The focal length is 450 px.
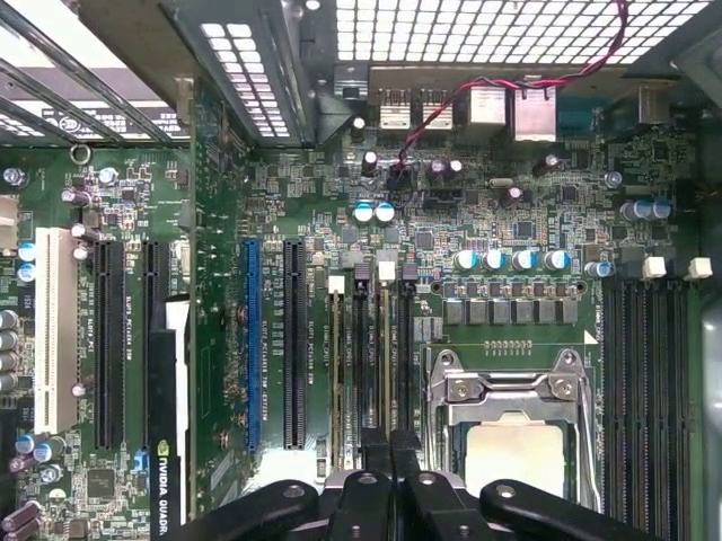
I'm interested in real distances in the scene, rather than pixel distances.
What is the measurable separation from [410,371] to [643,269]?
0.109 meters

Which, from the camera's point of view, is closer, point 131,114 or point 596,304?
point 131,114

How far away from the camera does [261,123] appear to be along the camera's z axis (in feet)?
0.563

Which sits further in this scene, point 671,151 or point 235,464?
point 671,151

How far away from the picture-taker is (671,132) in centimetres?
20.6

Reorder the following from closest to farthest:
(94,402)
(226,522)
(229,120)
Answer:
(226,522) → (229,120) → (94,402)

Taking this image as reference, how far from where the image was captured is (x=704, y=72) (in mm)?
152

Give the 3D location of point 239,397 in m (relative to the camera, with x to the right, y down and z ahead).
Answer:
(-0.046, 0.047, 0.173)

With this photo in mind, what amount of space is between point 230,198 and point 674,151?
0.200m

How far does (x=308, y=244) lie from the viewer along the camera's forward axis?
0.201 metres

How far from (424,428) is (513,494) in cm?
10.1

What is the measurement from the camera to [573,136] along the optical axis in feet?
0.671

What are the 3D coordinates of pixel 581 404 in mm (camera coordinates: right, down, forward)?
(99, 57, 198)

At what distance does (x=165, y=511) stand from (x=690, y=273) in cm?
21.9

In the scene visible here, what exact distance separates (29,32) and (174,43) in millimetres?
37

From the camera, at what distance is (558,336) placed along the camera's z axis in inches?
7.96

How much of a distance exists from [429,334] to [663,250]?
112 millimetres

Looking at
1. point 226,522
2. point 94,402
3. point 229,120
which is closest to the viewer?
point 226,522

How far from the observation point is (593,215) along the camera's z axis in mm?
204

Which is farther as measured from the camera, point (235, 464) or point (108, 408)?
point (108, 408)

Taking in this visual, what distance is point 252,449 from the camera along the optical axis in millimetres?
190

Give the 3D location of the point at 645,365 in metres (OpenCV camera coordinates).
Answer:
(0.131, 0.041, 0.203)

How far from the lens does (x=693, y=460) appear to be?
0.201 metres
